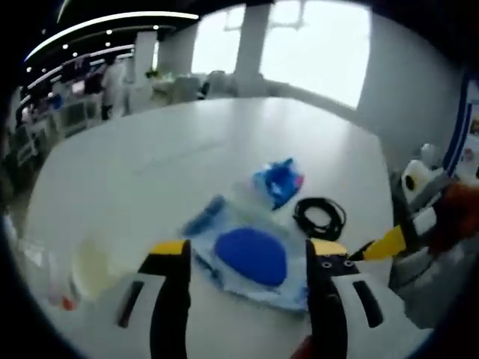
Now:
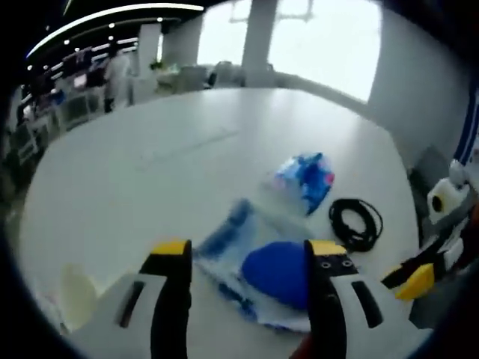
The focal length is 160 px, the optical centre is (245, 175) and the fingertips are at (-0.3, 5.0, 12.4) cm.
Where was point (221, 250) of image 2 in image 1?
[198, 233]
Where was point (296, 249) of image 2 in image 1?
[262, 236]
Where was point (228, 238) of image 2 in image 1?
[205, 224]
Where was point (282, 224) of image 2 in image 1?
[251, 216]
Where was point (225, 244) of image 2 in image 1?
[202, 228]
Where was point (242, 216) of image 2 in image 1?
[217, 208]
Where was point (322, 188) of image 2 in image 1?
[291, 188]
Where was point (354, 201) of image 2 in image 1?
[320, 200]
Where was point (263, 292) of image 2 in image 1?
[231, 266]
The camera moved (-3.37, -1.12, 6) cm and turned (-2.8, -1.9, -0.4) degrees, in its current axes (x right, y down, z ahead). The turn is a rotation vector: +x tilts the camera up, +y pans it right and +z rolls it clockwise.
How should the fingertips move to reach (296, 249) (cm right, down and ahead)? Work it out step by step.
Match in image 1: (262, 236)
Lens distortion: too large to triangulate
Estimated depth ≈ 17.2 cm
Right of the camera ≈ 6.1 cm
Down from the camera ≈ 8.9 cm
From the fingertips = (right, down, depth) − fingertips = (6.1, 8.9, 17.2) − (-0.3, 5.0, 12.4) = (6.4, 3.9, 4.8) cm
Between the fingers? no
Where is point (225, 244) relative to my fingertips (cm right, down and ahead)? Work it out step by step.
Match in image 1: (202, 228)
Lens distortion: small
Corrected for the turn = (202, 228) rotated by (2.8, 1.9, 0.4) degrees = (208, 219)
Shift in y = 219 − 244 = -25 px
Pixels from centre = 219 − 175 = 44 px
Depth = (focal length × move down − pixels from centre × move ahead) ÷ shift = (160 × (-1.12) − 44 × 6) ÷ (-25) = (-179.2 − 264) ÷ (-25) = -443.2 ÷ (-25) = 17.7 cm
Right of the camera ≈ -2.4 cm
Down from the camera ≈ 8.2 cm
From the fingertips = (right, down, depth) − fingertips = (-2.4, 8.2, 17.7) − (-0.3, 5.0, 12.4) = (-2.1, 3.2, 5.3) cm
Between the fingers? no
